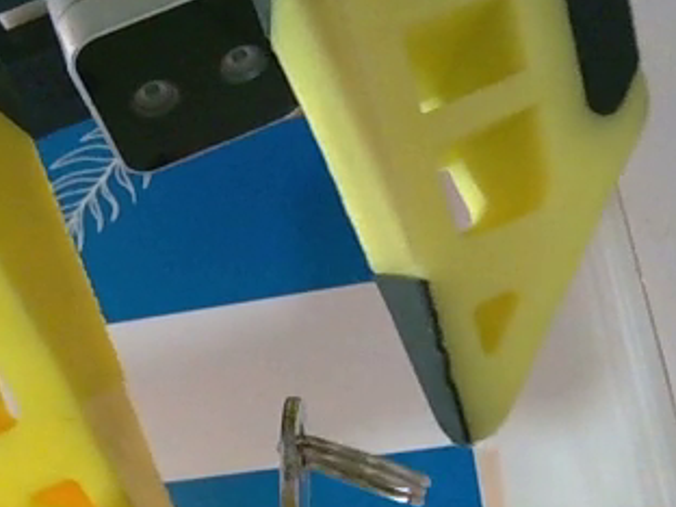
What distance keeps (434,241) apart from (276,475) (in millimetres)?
533

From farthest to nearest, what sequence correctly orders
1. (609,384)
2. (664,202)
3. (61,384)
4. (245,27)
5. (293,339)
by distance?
(293,339) > (609,384) > (664,202) > (245,27) > (61,384)

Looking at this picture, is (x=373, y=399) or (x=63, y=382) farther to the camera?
(x=373, y=399)

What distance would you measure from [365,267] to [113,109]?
1.557ft

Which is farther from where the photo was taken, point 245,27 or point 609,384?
point 609,384

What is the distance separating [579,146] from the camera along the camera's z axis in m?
0.079

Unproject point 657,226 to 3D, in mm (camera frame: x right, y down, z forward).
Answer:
(188, -16, 514)

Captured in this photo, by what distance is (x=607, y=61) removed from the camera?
0.251ft

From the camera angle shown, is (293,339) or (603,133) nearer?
(603,133)

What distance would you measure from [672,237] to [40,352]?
46.6 centimetres

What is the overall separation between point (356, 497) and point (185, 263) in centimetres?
22.0

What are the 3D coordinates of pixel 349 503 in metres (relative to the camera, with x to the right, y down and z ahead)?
(0.008, 0.169, 0.570)

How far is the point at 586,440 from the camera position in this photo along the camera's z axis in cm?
55.7

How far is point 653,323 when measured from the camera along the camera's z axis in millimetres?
575

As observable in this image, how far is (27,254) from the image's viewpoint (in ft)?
0.265

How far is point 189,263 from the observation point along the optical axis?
0.654m

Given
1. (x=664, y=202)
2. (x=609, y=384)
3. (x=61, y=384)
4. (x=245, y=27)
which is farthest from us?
(x=609, y=384)

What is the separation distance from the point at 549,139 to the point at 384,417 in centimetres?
52.4

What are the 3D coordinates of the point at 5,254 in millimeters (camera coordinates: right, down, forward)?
(-29, 0, 73)

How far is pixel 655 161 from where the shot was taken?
497mm

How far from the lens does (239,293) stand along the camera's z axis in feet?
2.093

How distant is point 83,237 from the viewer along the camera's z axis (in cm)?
67.7

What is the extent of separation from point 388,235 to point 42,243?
38 millimetres
